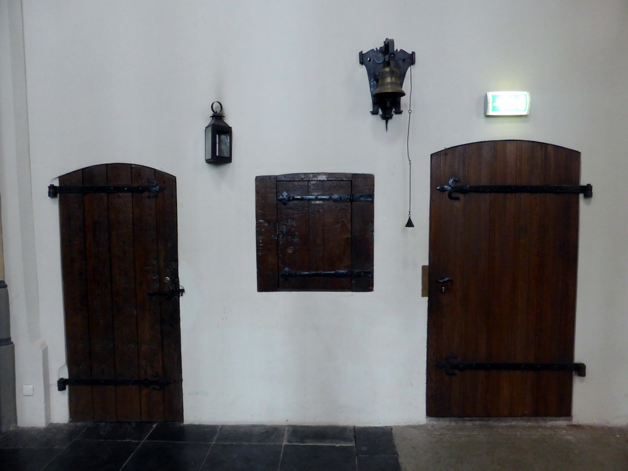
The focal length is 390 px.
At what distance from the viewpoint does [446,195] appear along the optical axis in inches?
99.2

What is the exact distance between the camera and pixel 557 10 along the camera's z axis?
8.00ft

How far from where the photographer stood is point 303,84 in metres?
2.51

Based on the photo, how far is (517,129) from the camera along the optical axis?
2.48 metres

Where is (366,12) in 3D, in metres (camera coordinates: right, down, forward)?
(0.33, -1.42, 2.46)

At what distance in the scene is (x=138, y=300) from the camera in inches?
103

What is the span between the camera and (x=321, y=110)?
2.51 meters

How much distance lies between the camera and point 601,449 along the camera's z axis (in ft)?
7.68

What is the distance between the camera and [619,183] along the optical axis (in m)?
2.48

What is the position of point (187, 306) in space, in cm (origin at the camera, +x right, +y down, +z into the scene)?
(-86, 48, 262)

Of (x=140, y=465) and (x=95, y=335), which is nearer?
(x=140, y=465)

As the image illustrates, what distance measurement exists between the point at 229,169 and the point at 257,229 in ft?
1.44

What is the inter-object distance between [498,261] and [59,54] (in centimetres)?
319

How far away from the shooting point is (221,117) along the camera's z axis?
250 cm

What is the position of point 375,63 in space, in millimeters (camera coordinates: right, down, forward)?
(391, -1091, 2457)

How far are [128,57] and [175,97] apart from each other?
40cm

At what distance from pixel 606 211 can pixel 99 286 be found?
3.38m

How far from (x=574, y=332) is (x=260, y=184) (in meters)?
2.28

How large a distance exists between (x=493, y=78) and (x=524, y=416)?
2230 millimetres
